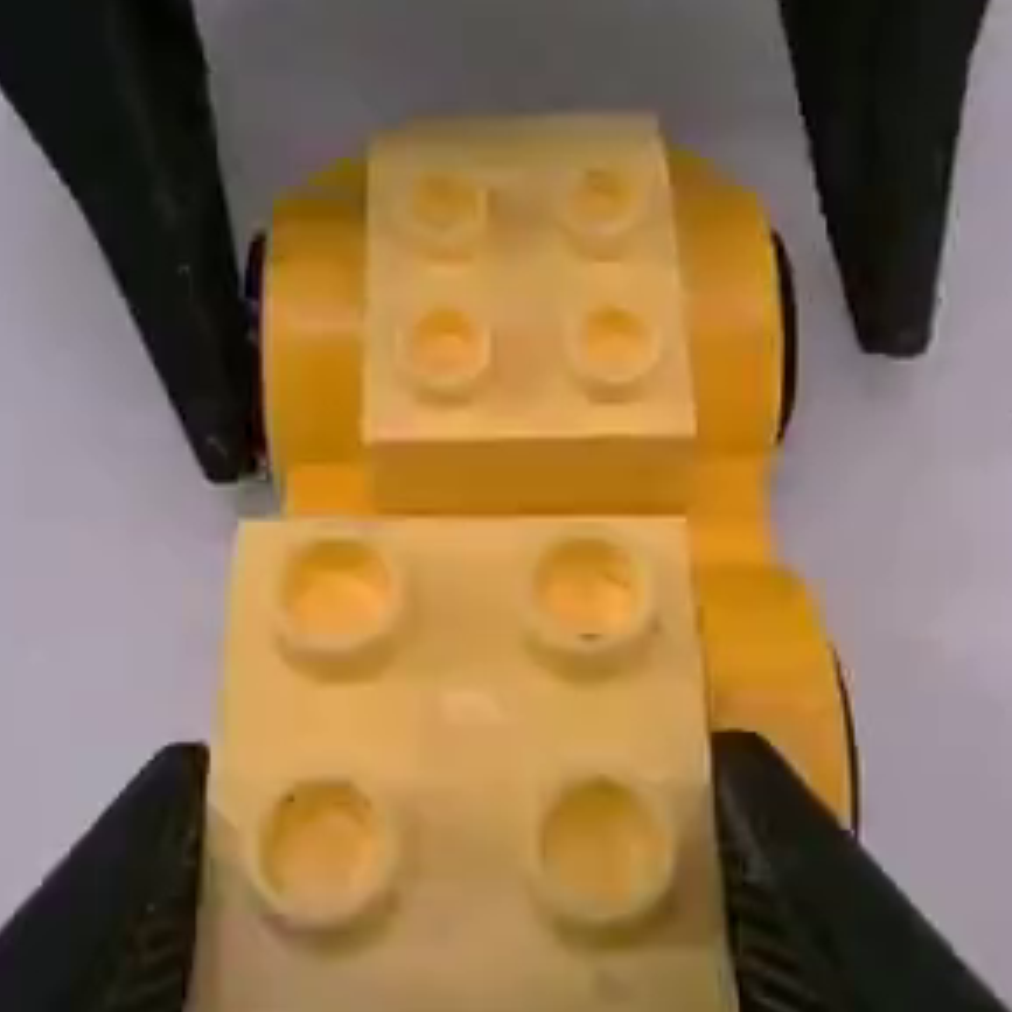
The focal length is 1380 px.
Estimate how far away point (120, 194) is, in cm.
13.6
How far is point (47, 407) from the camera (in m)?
0.174
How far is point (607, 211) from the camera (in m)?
0.139
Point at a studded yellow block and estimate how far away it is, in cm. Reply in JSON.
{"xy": [456, 912], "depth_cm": 8.0}
